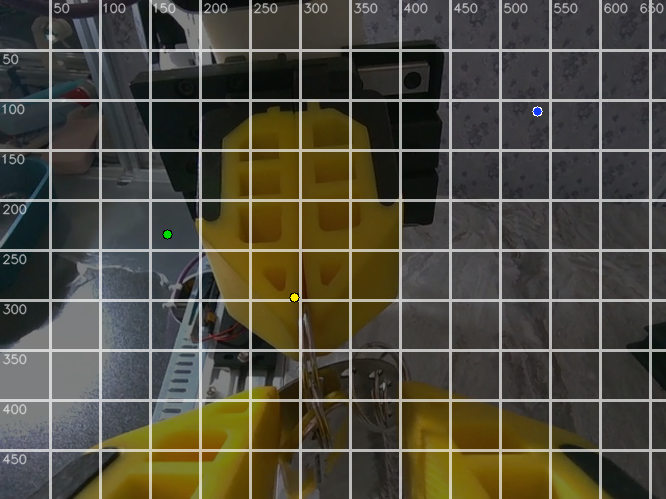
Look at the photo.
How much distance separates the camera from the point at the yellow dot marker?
~0.089 metres
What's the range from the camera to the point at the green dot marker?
~0.602 metres
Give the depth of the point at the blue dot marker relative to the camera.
~0.689 metres
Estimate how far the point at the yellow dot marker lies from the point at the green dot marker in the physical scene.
~0.567 metres
